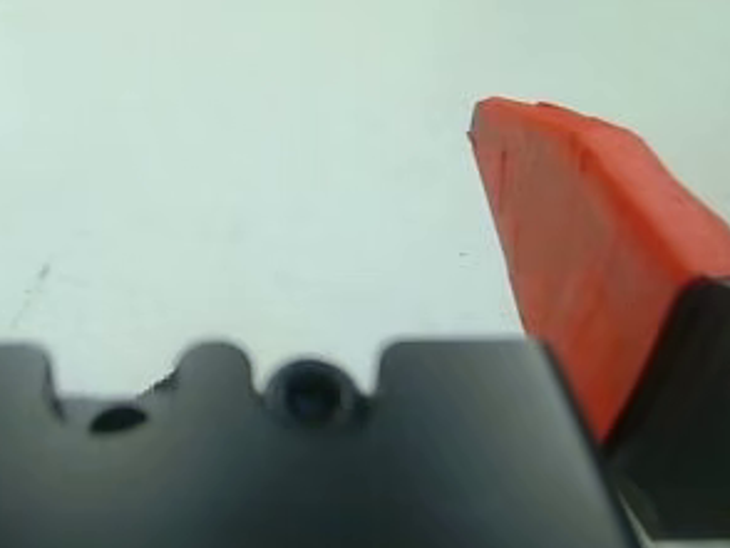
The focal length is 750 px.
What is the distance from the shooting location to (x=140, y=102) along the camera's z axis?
14.16 inches

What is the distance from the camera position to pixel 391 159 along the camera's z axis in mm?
351

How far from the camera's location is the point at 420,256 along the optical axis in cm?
29.3

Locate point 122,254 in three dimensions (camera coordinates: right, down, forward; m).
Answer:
(-0.087, -0.006, 0.263)

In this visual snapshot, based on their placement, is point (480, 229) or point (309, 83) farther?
point (309, 83)

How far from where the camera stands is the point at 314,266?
27.7cm

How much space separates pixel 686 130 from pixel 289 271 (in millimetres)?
258

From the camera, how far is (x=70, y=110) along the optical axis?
0.34 m

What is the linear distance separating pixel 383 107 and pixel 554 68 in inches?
5.31

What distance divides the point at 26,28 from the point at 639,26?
0.43 meters

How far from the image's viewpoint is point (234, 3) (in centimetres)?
50.5

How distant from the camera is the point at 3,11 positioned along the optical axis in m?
0.44

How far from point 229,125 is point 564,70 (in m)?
0.23

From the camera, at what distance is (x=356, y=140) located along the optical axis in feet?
1.19

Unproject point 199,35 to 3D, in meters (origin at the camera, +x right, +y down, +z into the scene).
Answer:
(-0.101, -0.149, 0.448)

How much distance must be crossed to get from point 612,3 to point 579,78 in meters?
0.18

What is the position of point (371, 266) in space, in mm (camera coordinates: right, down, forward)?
(2, -3, 283)

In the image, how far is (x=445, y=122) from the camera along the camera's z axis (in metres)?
0.39

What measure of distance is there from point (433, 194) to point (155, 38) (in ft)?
0.71
